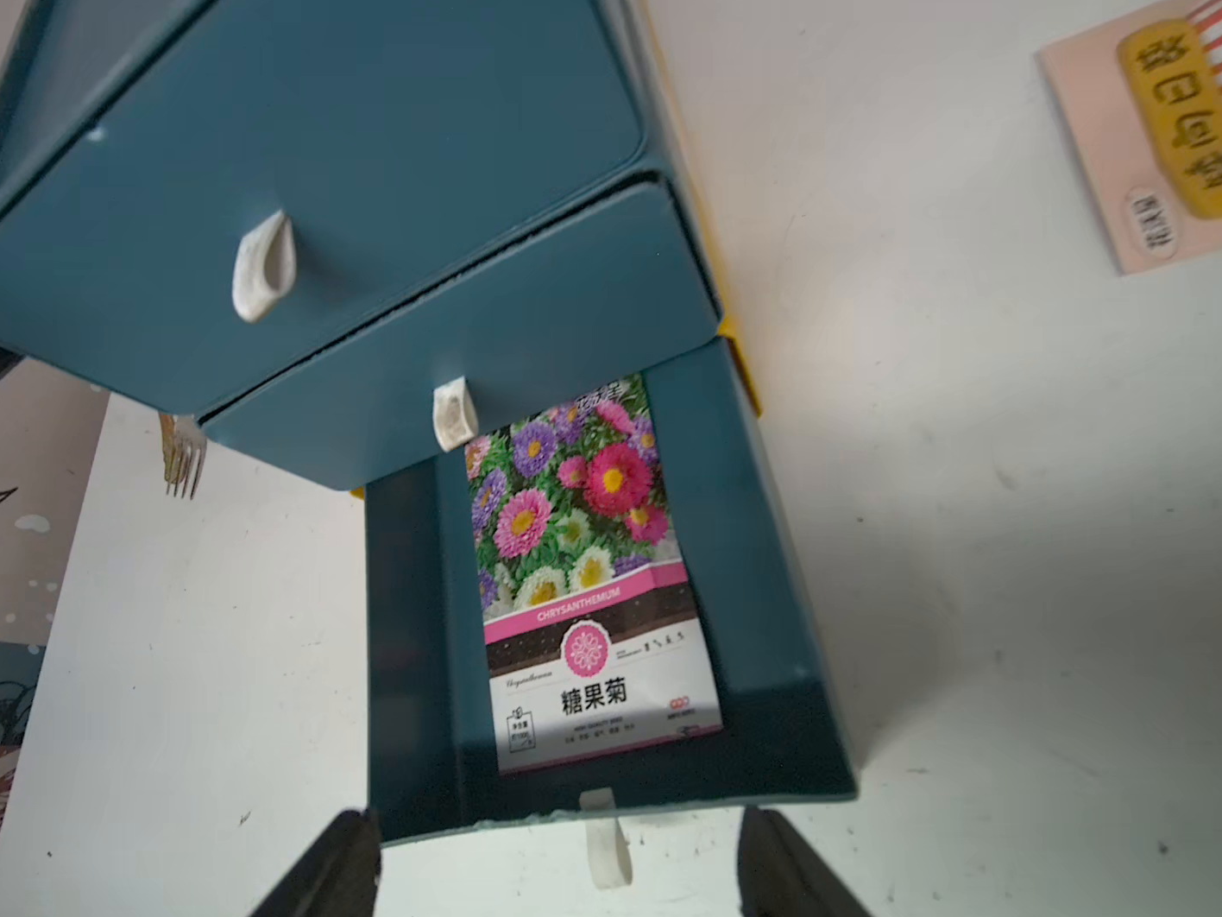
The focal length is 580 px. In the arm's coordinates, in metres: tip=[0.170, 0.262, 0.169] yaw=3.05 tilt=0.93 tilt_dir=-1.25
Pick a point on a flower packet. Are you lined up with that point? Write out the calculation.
Flower packet: pixel (598, 660)
Where the gripper would land if lowered vertically: (751, 786)
Offset right in the picture: about -0.060 m
Offset up in the picture: about 0.047 m
Picture right, in the arm's axes = (cos(yaw), sin(yaw)) = (cos(3.05), sin(3.05)) = (-0.996, 0.091)
Picture up, in the arm's axes = (-sin(yaw), cos(yaw)) = (-0.091, -0.996)
Move = offset right * picture right + offset up * picture up = -0.060 * (-0.996, 0.091) + 0.047 * (-0.091, -0.996) = (0.055, -0.052) m
Goal = tip + move = (0.170, 0.262) + (0.055, -0.052) = (0.225, 0.210) m
Distance to move = sqrt(0.055^2 + (-0.052)^2) = 0.076 m
Lined up (within 0.02 m)? 0.076 >= 0.02, so no
